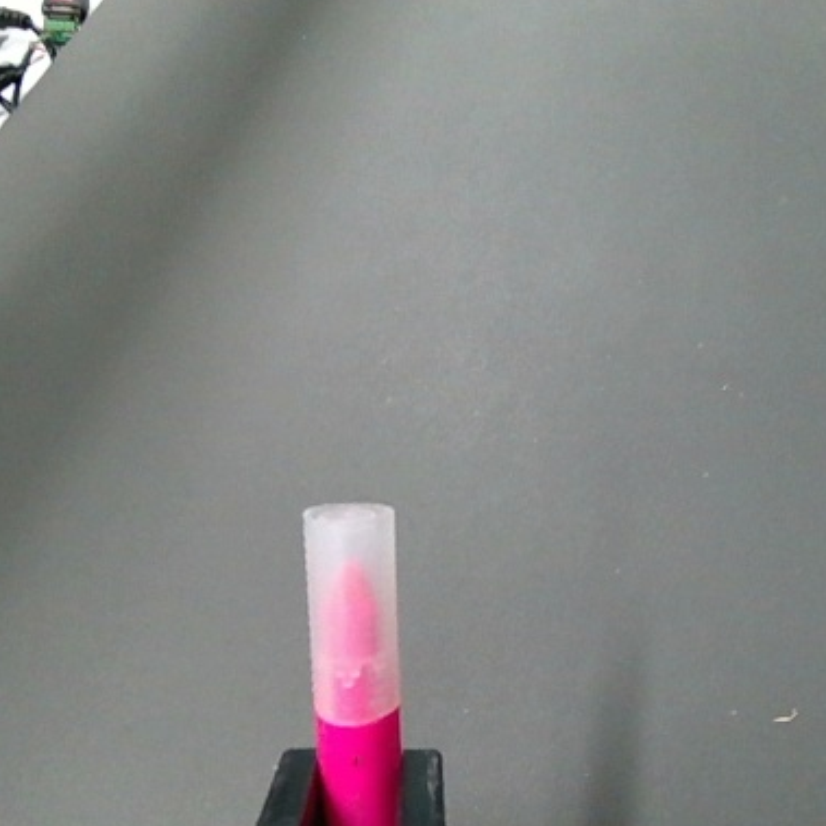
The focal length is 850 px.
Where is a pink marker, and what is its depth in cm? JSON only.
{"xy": [351, 550], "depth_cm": 13.7}
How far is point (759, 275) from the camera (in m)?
0.422
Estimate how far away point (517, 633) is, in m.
0.334
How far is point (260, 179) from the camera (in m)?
0.534
